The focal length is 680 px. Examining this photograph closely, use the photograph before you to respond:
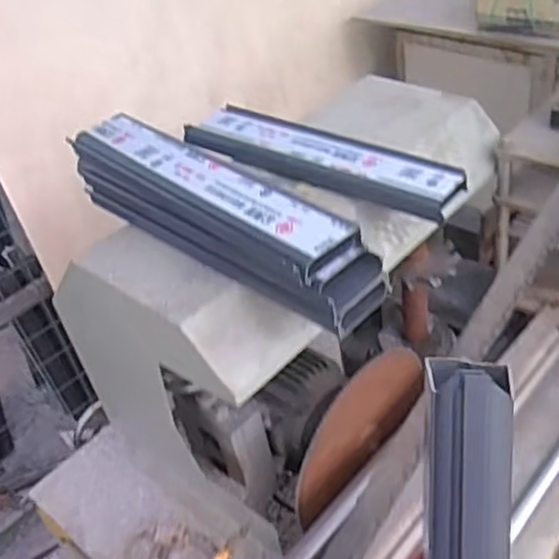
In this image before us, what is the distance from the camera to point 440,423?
0.311 meters

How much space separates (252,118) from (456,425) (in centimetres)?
72.8

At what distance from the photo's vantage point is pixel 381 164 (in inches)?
32.30

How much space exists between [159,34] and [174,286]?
3.190 ft

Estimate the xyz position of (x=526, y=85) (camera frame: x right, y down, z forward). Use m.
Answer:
(0.623, -0.488, 1.677)

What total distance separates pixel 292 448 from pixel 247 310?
0.391 meters

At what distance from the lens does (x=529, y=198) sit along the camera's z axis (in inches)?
38.13

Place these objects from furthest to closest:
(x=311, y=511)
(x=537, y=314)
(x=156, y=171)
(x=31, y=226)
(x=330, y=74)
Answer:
(x=330, y=74), (x=31, y=226), (x=537, y=314), (x=311, y=511), (x=156, y=171)

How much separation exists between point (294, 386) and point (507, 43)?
1128mm

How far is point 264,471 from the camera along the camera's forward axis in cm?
104.6

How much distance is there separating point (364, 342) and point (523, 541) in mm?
518

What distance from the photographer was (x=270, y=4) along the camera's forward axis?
174.1cm

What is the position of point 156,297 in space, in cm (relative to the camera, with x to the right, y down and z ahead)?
(-13.0, 1.9, 73.5)

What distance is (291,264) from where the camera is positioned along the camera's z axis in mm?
608

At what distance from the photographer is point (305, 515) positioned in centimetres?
90.7

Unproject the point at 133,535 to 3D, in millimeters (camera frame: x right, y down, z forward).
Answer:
(-202, 355, 967)

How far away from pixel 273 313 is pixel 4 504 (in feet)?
5.027

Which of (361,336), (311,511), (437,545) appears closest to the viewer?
(437,545)

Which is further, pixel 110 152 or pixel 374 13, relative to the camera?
pixel 374 13

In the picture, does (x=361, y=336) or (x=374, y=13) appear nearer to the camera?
(x=361, y=336)

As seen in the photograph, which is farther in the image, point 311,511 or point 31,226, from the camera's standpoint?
point 31,226

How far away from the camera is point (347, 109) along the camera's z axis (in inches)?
40.64

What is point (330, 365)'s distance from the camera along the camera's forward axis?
3.477 ft
